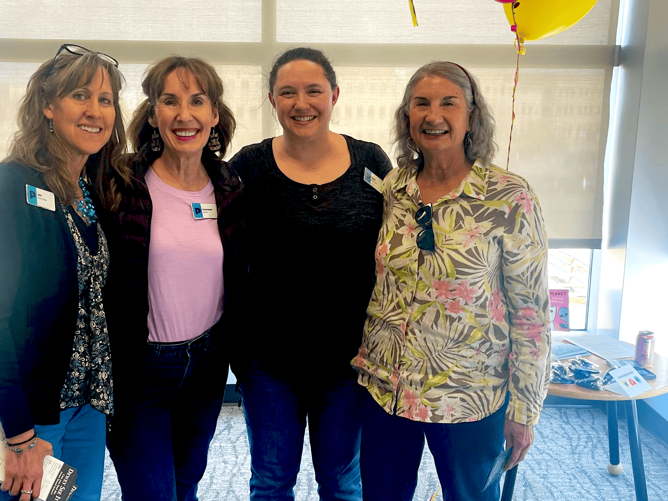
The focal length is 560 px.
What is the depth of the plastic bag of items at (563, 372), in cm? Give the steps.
Endpoints: (549, 379), (574, 379)
Actual size ≈ 9.7 cm
Size in the image = 574 − 549 = 25 px
Depth = focal length × actual size / size in the image = 560 × 9.7 / 25 = 217.3 cm
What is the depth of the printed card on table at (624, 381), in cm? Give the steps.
Endpoints: (603, 386), (651, 386)
Actual size ≈ 18.4 cm
Size in the image = 651 − 603 = 48 px
Depth = focal length × actual size / size in the image = 560 × 18.4 / 48 = 214.7 cm
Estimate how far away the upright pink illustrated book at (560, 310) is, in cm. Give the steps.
Endpoints: (558, 289), (560, 331)
Actual size ≈ 21.2 cm
Size in the image = √((560 − 558)² + (331 − 289)²) = 42 px
Depth = focal length × actual size / size in the image = 560 × 21.2 / 42 = 282.7 cm
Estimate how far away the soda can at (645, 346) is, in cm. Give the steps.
Endpoints: (646, 330), (643, 367)
Actual size ≈ 15.4 cm
Size in the image = √((646 − 643)² + (367 − 330)²) = 37 px
Depth = focal length × actual size / size in the image = 560 × 15.4 / 37 = 233.1 cm
